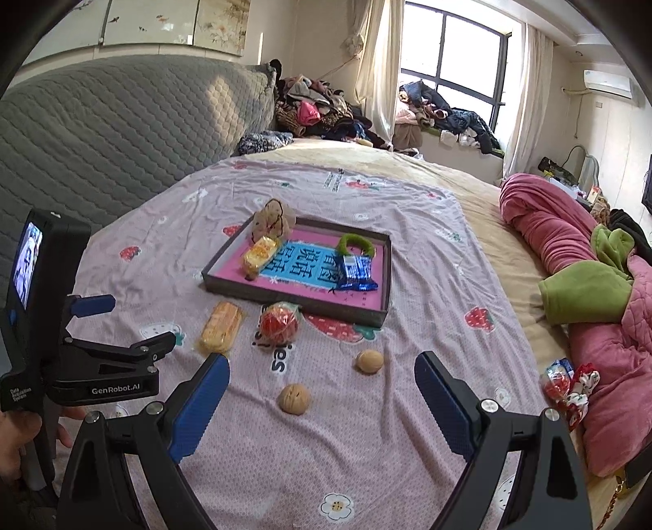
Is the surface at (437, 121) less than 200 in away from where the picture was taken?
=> Yes.
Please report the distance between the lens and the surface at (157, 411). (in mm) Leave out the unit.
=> 64
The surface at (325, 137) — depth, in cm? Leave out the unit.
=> 165.7
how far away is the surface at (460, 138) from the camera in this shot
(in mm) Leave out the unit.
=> 2104
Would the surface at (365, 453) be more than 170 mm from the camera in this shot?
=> Yes.
